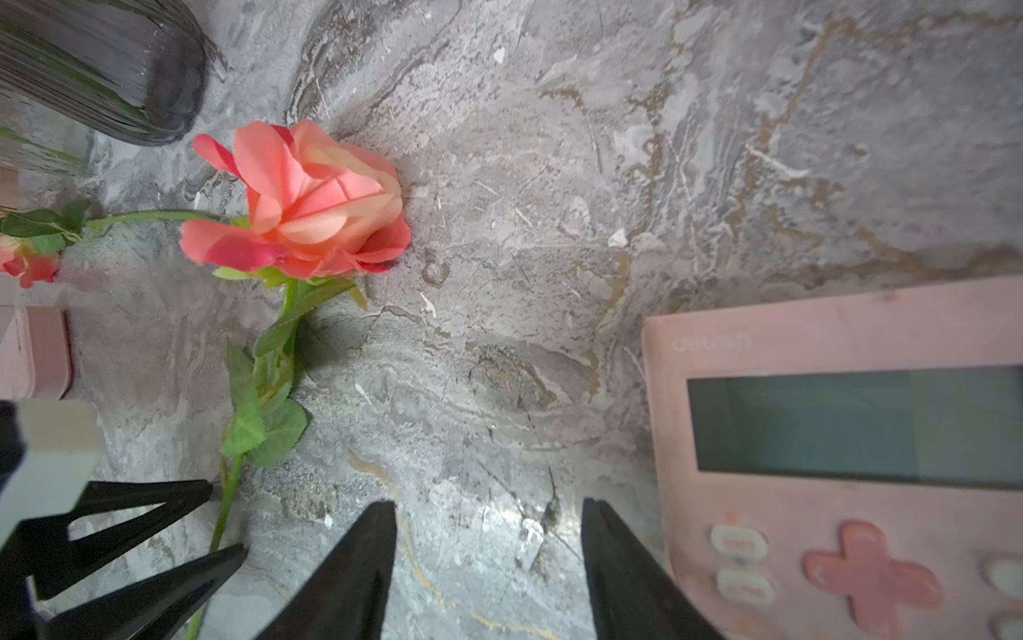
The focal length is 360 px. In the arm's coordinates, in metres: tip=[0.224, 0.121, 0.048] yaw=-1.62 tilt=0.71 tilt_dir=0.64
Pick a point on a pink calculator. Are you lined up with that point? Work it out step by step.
Pink calculator: at (830, 432)
Going straight down, the gripper lands at: (548, 469)
Offset right in the image ≈ 0.076 m
Offset up in the image ≈ 0.025 m
Image right, in the arm's axes = (cos(yaw), sin(yaw)) = (cos(-1.62), sin(-1.62)) = (-0.049, -0.999)
Image up, in the arm's axes = (-sin(yaw), cos(yaw)) = (0.999, -0.049)
Move = offset right × image right + offset up × image up = 0.076 × (-0.049, -0.999) + 0.025 × (0.999, -0.049) = (0.021, -0.077) m
Target = tip + move = (0.224, 0.121) + (0.021, -0.077) = (0.245, 0.044) m
Length of the move = √(0.021² + (-0.077)²) = 0.080 m
Lined up (within 0.02 m)? 0.080 ≥ 0.02, so no
